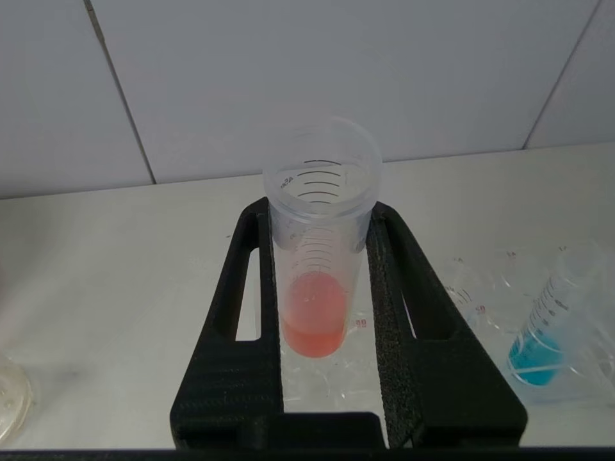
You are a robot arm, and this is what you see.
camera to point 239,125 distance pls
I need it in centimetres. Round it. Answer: 39 centimetres
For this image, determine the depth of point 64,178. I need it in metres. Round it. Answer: 0.40 metres
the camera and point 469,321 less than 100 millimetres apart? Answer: Nope
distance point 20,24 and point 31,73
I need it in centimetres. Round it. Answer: 4 centimetres
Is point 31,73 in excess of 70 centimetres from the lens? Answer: Nope
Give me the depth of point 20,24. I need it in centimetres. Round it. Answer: 29 centimetres
